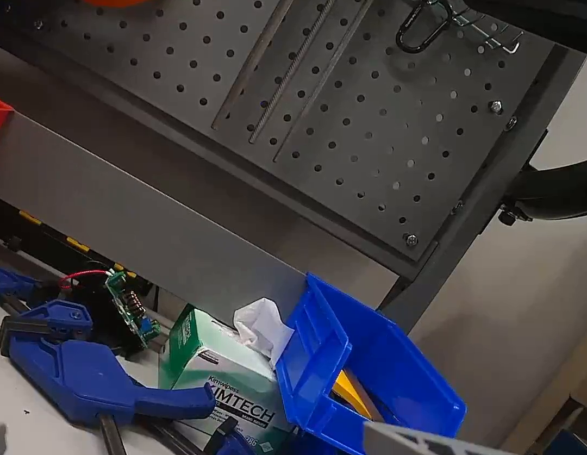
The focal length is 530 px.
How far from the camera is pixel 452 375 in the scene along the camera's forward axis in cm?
73.5

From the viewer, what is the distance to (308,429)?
0.34 metres

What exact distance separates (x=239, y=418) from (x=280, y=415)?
0.04 meters

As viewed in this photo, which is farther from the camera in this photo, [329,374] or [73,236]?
[73,236]

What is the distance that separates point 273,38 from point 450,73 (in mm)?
173

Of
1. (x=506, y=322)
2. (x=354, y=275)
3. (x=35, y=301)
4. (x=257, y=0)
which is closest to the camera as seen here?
(x=35, y=301)

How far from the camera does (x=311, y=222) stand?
1.776 ft

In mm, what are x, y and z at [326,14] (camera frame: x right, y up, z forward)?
(33, 198, 508)

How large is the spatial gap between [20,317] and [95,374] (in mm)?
84

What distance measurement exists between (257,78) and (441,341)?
1.409 ft

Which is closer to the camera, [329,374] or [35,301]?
[329,374]

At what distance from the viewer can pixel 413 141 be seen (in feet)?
1.78

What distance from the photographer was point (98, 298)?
46.9 centimetres

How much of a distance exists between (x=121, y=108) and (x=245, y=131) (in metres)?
0.12

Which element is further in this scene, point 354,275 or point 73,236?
point 354,275

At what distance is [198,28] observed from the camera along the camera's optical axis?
0.50 m

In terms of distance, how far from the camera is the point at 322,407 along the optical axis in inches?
13.72

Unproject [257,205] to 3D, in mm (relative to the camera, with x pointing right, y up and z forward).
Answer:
(-35, 26, 578)

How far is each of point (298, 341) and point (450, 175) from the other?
0.24 meters

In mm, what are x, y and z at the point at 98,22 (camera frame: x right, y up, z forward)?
(-178, 198, 483)

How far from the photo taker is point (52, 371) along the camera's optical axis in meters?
0.36

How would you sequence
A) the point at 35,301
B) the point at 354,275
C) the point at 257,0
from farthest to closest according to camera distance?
the point at 354,275
the point at 257,0
the point at 35,301

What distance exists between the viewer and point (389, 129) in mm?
537
